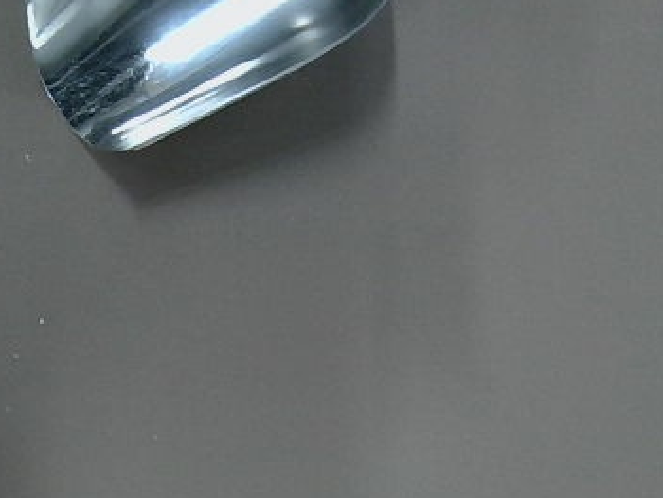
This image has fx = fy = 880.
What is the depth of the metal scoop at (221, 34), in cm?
32.0
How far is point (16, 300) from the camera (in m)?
0.33
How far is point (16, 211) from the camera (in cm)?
33.5
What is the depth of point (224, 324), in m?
0.34
